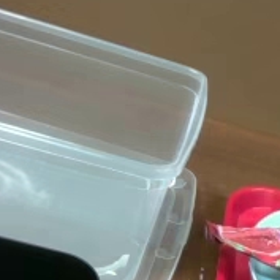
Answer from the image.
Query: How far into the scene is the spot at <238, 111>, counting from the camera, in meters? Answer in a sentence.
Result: The depth of the spot at <238, 111> is 0.608 m.
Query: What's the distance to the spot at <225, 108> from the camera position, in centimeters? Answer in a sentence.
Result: From the lens, the spot at <225, 108> is about 61.0 cm away.
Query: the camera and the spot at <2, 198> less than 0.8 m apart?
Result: yes
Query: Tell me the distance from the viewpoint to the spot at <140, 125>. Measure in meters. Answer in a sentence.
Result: The range from the camera to the spot at <140, 125> is 0.464 m.
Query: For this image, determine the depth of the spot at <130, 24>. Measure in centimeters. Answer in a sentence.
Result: The distance between the lens and the spot at <130, 24> is 59.8 cm.
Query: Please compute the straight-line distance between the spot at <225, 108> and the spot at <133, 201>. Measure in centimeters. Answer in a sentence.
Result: The estimated distance from the spot at <133, 201> to the spot at <225, 108> is 34.1 cm.
